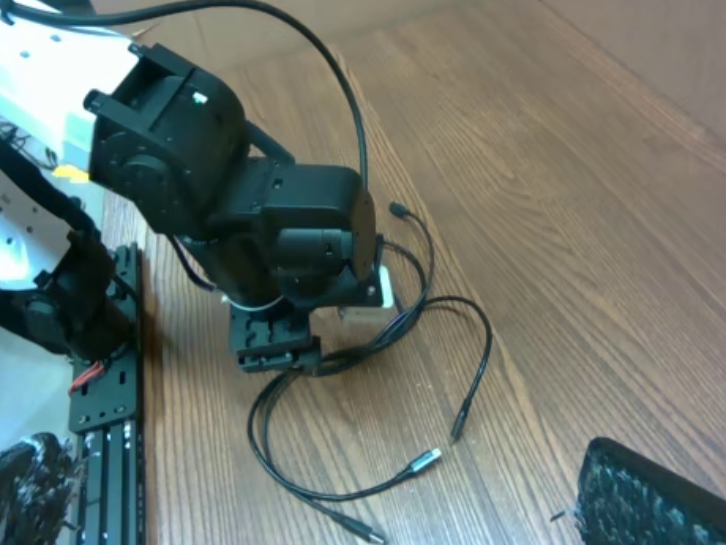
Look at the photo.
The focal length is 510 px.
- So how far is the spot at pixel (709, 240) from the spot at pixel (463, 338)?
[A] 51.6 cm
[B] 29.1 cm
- B
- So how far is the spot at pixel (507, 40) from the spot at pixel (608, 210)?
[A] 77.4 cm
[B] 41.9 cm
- B
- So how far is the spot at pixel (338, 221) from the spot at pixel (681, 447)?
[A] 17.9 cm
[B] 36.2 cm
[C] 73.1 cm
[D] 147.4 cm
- B
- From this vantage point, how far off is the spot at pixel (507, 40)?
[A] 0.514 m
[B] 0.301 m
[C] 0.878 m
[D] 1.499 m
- C
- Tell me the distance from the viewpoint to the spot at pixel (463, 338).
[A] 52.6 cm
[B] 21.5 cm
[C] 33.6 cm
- A
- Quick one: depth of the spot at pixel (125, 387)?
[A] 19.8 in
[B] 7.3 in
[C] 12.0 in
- A
